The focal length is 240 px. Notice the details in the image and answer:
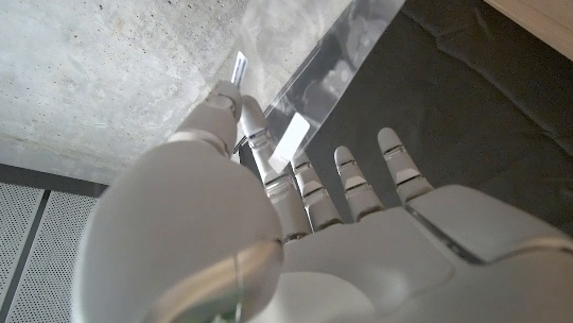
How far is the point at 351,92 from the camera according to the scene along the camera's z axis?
2.259ft

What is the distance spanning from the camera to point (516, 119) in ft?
1.307

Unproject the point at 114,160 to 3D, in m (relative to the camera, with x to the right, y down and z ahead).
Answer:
(-0.803, 0.001, 1.154)

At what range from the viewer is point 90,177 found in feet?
3.940

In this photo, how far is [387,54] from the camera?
0.638 meters

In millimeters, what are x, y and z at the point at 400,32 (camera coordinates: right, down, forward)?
(307, -316, 629)

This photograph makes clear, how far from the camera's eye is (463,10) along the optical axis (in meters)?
0.522

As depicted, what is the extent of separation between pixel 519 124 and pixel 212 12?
2.835ft

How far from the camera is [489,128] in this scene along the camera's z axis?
42.0cm

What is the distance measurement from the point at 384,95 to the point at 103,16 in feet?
2.756

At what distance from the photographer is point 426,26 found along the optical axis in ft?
1.899

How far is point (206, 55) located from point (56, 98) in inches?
21.12

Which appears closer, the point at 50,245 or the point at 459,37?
the point at 459,37

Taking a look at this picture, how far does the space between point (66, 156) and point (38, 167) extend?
133 millimetres

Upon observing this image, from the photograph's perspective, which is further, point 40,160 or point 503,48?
point 40,160

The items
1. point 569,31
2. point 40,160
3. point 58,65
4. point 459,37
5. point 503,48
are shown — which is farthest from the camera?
point 40,160

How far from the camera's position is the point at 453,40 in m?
0.516

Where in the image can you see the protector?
(320, 46)
